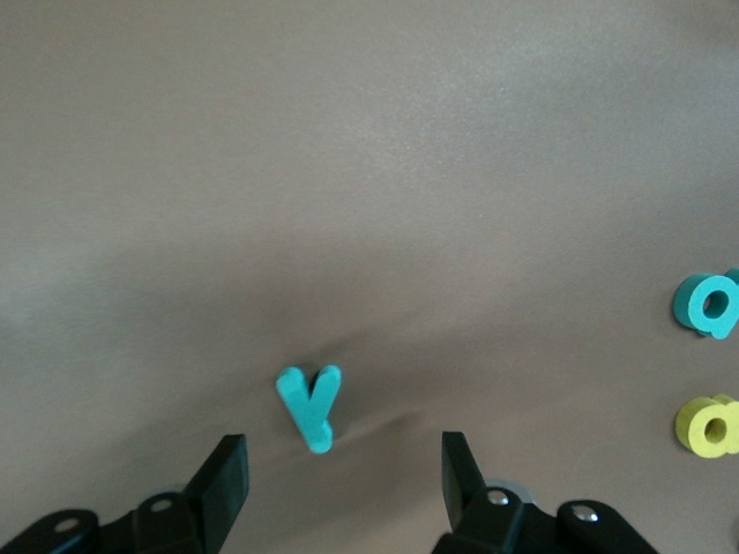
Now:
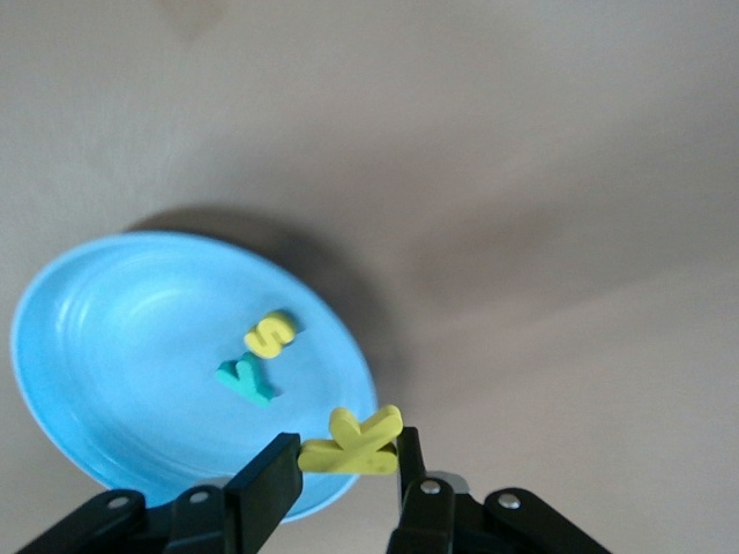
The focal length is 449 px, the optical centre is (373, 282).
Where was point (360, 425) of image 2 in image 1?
moved
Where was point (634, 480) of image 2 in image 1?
out of view
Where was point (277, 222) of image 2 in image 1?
out of view
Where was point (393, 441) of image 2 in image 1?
on the gripper
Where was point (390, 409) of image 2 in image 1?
moved
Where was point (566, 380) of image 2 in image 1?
out of view
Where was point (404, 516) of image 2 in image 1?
on the gripper
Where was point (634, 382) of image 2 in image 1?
out of view
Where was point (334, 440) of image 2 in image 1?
moved
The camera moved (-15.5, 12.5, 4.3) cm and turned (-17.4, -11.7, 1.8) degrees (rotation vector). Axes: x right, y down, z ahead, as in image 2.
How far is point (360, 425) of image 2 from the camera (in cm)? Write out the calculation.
Same point in image 1: it moved, so can't triangulate
Depth ~ 14.8 cm
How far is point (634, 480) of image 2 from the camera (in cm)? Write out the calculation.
Same point in image 1: out of view, so can't triangulate
Depth ~ 26.6 cm
